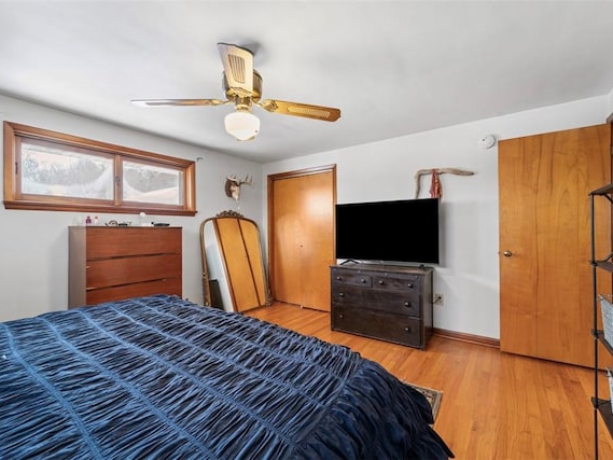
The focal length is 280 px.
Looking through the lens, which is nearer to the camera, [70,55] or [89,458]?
[89,458]

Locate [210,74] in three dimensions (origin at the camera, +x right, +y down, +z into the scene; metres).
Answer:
(-0.69, -1.12, 1.98)

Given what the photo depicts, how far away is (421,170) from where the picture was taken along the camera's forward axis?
318 cm

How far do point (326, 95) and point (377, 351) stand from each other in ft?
7.91

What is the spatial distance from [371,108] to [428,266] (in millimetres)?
1843

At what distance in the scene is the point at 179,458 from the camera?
647 mm

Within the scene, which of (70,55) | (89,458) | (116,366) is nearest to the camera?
(89,458)

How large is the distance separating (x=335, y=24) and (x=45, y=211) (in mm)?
2901

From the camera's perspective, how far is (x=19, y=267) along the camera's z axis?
2372 millimetres

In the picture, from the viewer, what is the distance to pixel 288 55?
177cm

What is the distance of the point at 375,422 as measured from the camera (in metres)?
0.87

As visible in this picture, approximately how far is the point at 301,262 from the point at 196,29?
3259 mm

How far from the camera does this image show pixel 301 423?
2.53 ft

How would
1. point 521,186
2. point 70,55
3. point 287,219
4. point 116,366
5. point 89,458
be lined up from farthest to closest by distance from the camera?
1. point 287,219
2. point 521,186
3. point 70,55
4. point 116,366
5. point 89,458

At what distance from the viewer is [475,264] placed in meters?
2.91

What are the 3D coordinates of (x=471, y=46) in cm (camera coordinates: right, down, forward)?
(102, -113, 171)

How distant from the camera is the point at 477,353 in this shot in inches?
105

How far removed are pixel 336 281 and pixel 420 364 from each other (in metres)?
1.19

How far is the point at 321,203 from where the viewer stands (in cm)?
407

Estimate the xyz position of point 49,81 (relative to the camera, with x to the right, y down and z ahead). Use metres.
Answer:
(-1.93, -1.12, 2.06)

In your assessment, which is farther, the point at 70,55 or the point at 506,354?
the point at 506,354

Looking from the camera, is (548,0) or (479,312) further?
(479,312)

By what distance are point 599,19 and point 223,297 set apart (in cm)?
418
